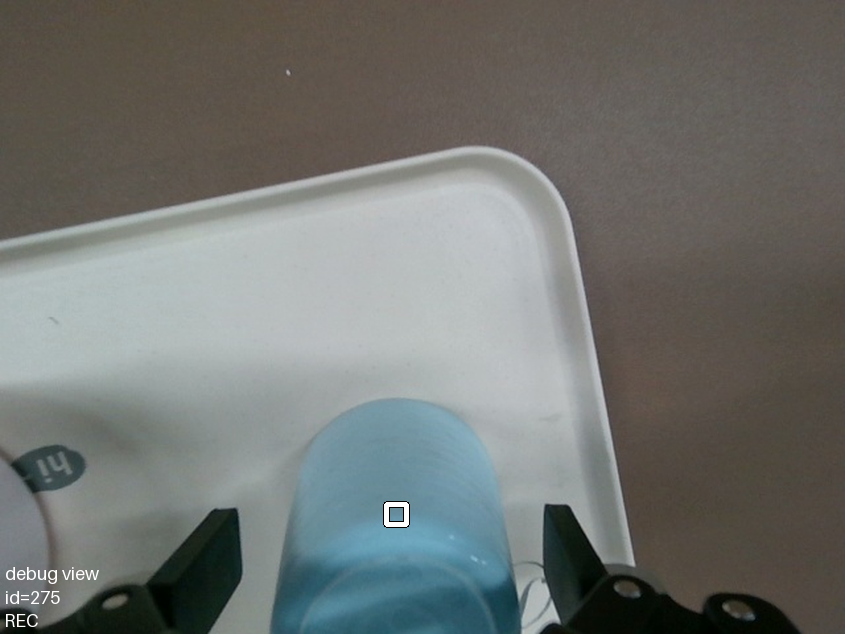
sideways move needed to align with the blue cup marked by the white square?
Right by 0.4 cm
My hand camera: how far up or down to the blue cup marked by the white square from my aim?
Up by 2.5 cm
